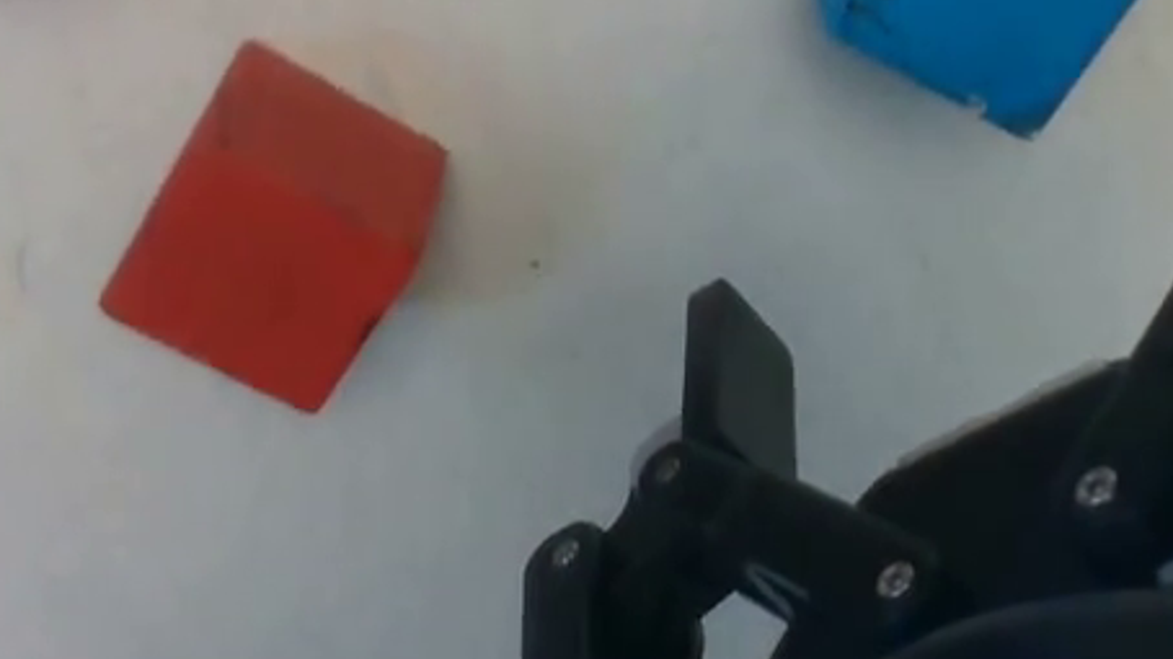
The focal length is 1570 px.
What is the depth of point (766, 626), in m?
0.453
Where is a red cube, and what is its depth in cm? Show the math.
Pixel: (282, 236)
Opposite edges: (212, 366), (357, 104)
Size in pixels = sqrt((357 - 212)**2 + (366 - 104)**2) = 299 px
True size ~ 6.5 cm
Distance from the camera = focal length * true size / size in pixels = 1570 * 6.5 / 299 = 34.1 cm
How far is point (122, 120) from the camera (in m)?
0.353
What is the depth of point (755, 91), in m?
0.359
